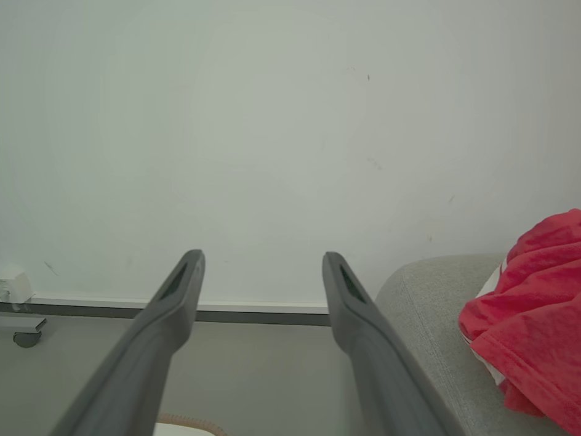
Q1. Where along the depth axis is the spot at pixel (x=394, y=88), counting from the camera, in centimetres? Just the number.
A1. 58.6

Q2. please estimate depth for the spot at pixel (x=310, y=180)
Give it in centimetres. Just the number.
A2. 66.2

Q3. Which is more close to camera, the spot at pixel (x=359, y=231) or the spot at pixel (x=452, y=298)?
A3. spot at pixel (x=452, y=298)

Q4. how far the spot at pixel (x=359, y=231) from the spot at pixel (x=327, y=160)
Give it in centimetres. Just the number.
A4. 17.8

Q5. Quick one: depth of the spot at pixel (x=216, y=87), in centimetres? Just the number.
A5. 60.7

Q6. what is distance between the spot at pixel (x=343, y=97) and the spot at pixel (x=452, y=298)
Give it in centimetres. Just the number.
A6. 41.2

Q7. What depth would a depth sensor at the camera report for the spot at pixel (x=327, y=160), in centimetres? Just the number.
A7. 64.4

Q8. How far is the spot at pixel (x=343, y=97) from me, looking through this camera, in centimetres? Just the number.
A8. 59.9

